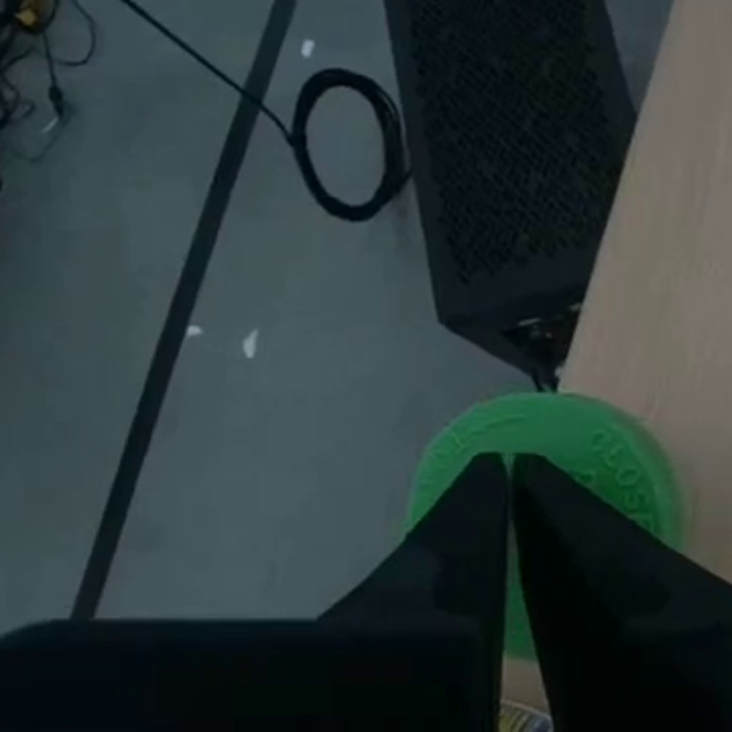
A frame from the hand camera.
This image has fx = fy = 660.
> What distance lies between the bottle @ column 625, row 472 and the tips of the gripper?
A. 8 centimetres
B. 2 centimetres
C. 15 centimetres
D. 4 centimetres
B
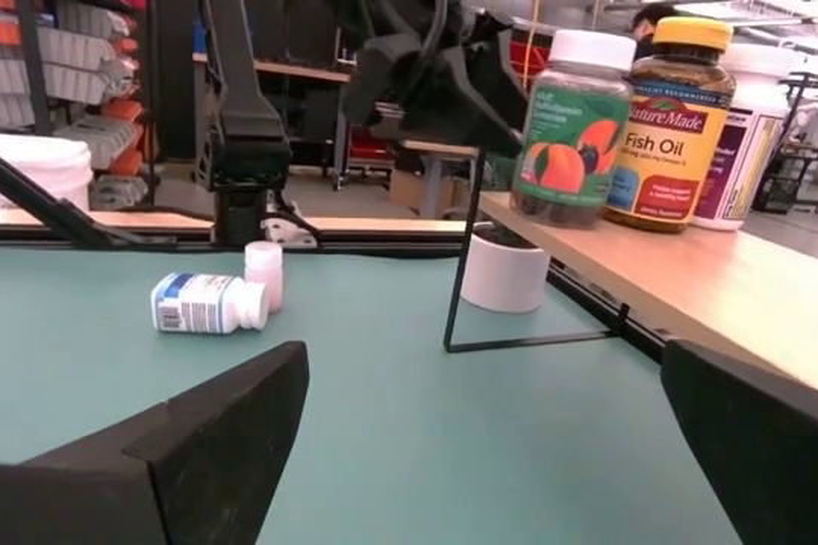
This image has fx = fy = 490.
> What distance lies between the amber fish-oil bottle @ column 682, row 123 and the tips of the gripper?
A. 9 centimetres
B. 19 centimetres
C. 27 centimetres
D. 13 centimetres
C
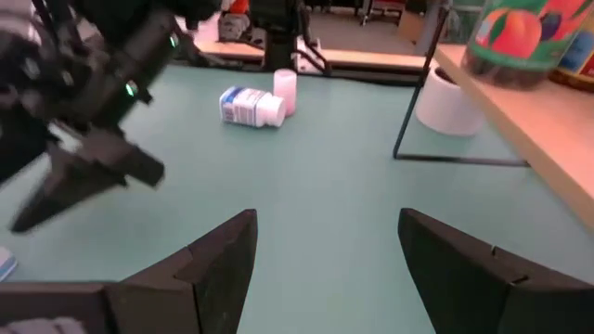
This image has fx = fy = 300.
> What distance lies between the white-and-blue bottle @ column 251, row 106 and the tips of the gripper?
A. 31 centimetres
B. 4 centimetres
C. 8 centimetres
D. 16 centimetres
A
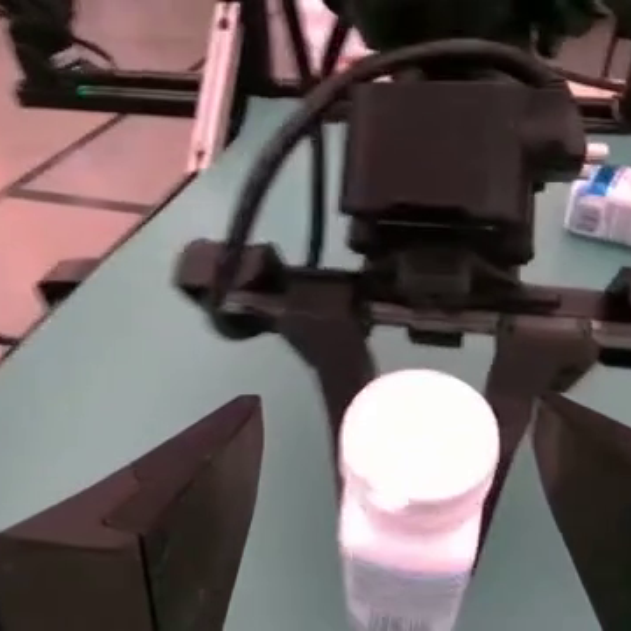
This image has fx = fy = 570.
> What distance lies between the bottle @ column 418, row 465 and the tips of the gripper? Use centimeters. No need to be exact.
3 centimetres
